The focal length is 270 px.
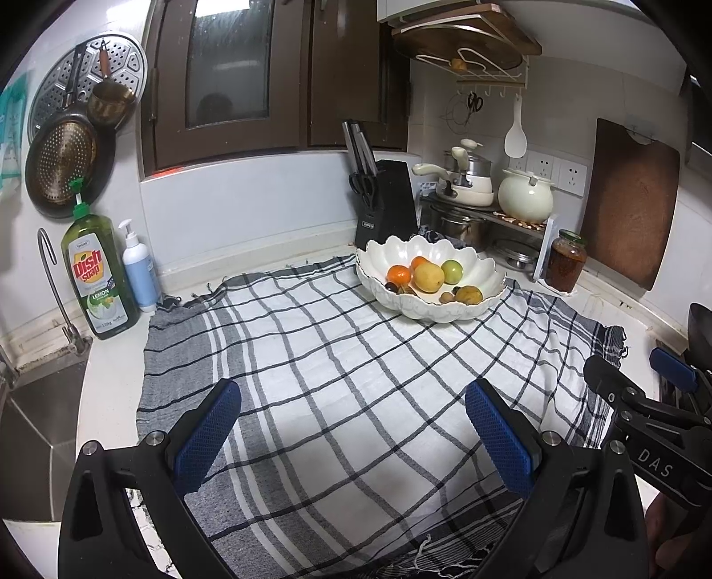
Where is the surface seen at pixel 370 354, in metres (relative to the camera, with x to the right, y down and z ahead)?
(0.025, 0.072, 0.374)

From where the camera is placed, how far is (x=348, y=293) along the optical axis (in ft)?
1.685

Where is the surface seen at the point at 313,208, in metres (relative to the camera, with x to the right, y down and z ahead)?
(-0.097, -0.235, 0.650)

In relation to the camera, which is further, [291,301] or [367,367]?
[291,301]

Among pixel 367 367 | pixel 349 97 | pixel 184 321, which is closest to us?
pixel 367 367

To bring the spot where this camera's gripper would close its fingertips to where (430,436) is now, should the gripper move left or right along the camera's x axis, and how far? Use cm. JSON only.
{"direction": "right", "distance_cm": 8.3}

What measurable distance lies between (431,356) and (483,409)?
0.959ft

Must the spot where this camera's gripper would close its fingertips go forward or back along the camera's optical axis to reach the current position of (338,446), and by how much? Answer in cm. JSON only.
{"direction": "forward", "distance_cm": 12.4}

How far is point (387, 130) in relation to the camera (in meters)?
0.727

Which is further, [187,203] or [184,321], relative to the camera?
[187,203]

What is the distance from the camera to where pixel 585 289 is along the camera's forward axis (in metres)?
0.574

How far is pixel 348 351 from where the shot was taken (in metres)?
0.379

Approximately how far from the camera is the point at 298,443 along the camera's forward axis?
0.834ft

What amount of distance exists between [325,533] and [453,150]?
67.3cm

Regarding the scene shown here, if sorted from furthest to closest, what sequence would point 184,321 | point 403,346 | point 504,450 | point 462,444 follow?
point 184,321 → point 403,346 → point 462,444 → point 504,450

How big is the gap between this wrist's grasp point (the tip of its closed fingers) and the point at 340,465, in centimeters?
16.3

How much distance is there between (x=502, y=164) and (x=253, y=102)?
727 millimetres

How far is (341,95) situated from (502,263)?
647 mm

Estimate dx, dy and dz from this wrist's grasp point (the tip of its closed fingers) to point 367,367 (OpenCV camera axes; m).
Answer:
(0.019, 0.051, 0.223)

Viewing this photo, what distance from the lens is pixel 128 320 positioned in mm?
389

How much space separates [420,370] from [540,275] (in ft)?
1.666

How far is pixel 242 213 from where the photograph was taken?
549 millimetres

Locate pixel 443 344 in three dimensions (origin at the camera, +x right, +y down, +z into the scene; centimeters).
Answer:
(13.6, 6.2, 39.4)

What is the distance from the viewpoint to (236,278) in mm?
527

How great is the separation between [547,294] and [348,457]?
1.921ft

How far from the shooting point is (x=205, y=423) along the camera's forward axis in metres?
0.075

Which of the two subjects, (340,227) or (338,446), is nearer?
(338,446)
